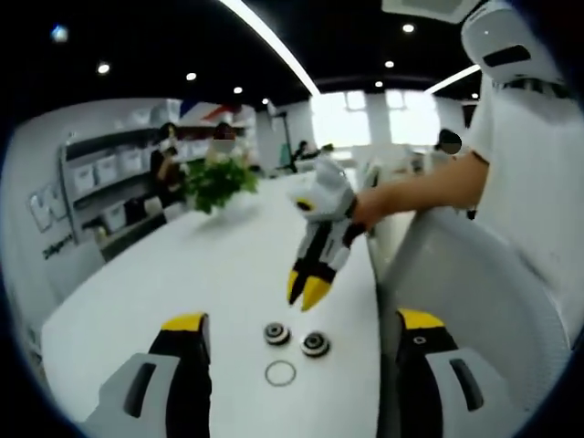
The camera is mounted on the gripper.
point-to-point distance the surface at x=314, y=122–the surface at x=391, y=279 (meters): 5.17
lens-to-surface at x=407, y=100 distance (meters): 3.71
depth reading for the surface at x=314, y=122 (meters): 4.66
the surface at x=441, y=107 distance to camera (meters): 3.41
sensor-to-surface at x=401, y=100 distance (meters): 3.76
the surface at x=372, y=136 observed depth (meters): 4.35
